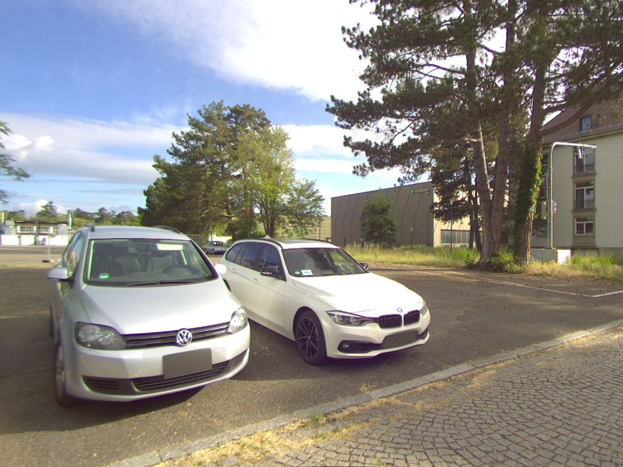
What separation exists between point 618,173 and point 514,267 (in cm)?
2976

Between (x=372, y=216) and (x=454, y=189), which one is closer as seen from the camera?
(x=454, y=189)

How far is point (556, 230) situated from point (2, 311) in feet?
151

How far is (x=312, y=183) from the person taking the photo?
43.8 metres

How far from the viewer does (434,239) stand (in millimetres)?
55553

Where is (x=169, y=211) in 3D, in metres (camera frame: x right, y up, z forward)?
(-17.55, 2.69, 48.87)

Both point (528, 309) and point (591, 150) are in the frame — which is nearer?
point (528, 309)

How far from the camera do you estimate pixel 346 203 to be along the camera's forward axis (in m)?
73.1

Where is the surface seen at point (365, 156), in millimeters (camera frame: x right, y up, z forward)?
(2481, 3398, 17539)

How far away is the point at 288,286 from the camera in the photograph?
16.9 feet

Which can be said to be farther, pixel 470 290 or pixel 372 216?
pixel 372 216

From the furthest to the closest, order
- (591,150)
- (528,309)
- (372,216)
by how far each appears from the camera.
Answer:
1. (372,216)
2. (591,150)
3. (528,309)

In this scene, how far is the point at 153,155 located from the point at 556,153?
45.1 metres

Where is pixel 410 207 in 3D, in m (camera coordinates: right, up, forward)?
(15.58, 3.96, 59.21)

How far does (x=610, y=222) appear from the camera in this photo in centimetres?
3573

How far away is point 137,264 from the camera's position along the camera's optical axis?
6.31 m

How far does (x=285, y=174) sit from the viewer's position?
43.6 meters

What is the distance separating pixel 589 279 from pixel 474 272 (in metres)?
3.75

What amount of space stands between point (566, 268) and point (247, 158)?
32.7 metres

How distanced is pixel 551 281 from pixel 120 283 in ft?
41.6

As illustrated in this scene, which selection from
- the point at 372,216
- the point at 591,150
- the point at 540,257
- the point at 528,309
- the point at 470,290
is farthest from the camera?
the point at 372,216

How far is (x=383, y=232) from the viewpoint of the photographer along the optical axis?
48.0 metres

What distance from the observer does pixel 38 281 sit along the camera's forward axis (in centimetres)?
1058
